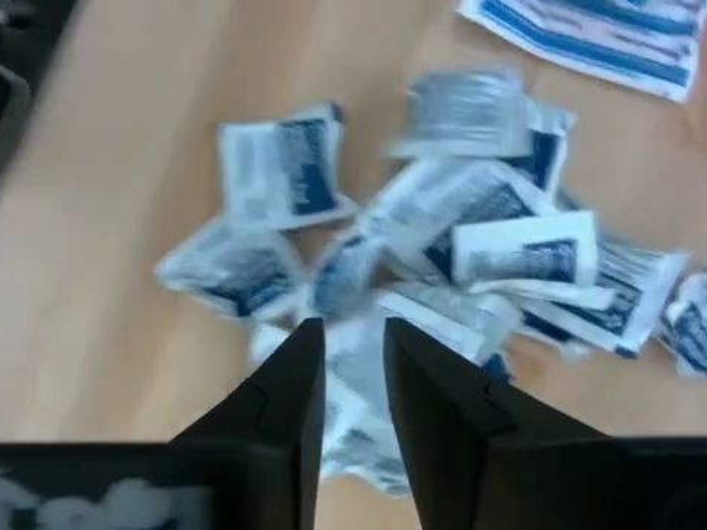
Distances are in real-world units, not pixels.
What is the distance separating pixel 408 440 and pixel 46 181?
181mm

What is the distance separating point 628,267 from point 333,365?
4.23 inches

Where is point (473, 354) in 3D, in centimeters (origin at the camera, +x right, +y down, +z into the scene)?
(4.0, 3.0, 16.3)

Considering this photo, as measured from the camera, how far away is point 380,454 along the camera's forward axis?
0.171m

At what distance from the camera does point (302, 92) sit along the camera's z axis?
7.36 inches

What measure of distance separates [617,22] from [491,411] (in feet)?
0.578

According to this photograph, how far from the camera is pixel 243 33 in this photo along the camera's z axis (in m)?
0.190

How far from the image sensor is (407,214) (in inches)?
6.63

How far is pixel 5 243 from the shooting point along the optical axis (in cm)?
18.8

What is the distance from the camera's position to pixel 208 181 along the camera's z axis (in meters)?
0.186

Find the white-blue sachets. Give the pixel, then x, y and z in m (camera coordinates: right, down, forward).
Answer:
[469,251], at (0.038, -0.005, 0.162)

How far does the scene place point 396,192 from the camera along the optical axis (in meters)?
0.167

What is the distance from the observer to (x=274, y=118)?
0.186 metres

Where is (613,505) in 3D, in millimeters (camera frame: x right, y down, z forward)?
(21, 20, 40)

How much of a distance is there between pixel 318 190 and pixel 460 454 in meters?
0.127
